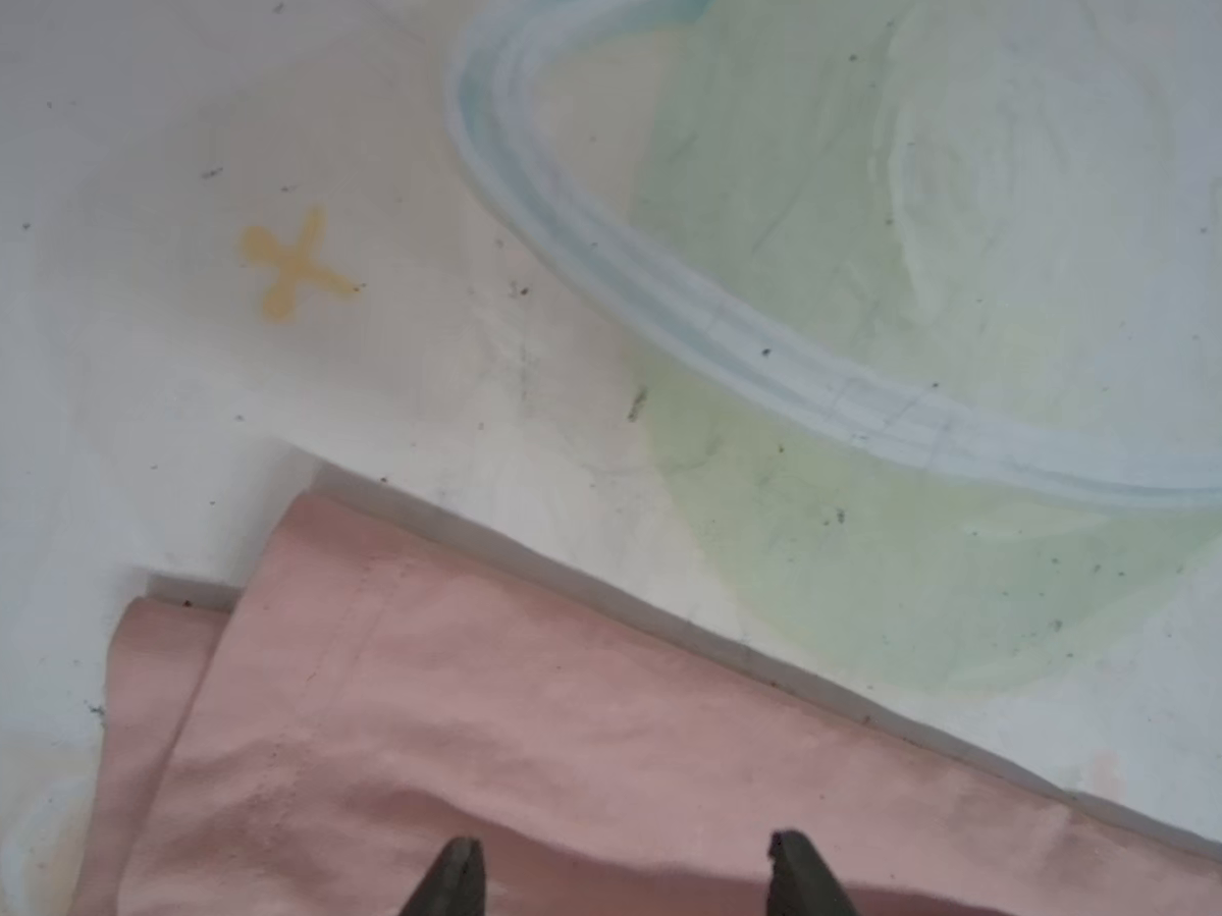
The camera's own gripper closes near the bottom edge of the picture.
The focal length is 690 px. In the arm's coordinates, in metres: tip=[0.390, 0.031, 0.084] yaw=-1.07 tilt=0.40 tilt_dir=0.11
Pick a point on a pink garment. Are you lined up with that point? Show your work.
Pink garment: at (406, 700)
Spot straight below the gripper: (574, 681)
Error right in the image: about -0.040 m
Error up in the image: about -0.002 m
Image right, in the arm's axes = (cos(yaw), sin(yaw)) = (cos(-1.07), sin(-1.07)) = (0.480, -0.877)
Image up, in the arm's axes = (-sin(yaw), cos(yaw)) = (0.877, 0.480)
Move = error right * image right + error up * image up = -0.040 * (0.480, -0.877) + (-0.002) * (0.877, 0.480) = (-0.021, 0.034) m
Goal = tip + move = (0.390, 0.031) + (-0.021, 0.034) = (0.369, 0.065) m
Distance to move = sqrt((-0.021)^2 + 0.034^2) = 0.040 m
Lined up (within 0.02 m)? 0.040 >= 0.02, so no
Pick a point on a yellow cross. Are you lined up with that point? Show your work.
Yellow cross: at (263, 250)
Spot straight below the gripper: (574, 681)
Error right in the image: about -0.066 m
Error up in the image: about 0.092 m
Image right, in the arm's axes = (cos(yaw), sin(yaw)) = (cos(-1.07), sin(-1.07)) = (0.480, -0.877)
Image up, in the arm's axes = (-sin(yaw), cos(yaw)) = (0.877, 0.480)
Move = error right * image right + error up * image up = -0.066 * (0.480, -0.877) + 0.092 * (0.877, 0.480) = (0.049, 0.102) m
Goal = tip + move = (0.390, 0.031) + (0.049, 0.102) = (0.439, 0.133) m
Distance to move = sqrt(0.049^2 + 0.102^2) = 0.113 m
Lined up (within 0.02 m)? 0.113 >= 0.02, so no
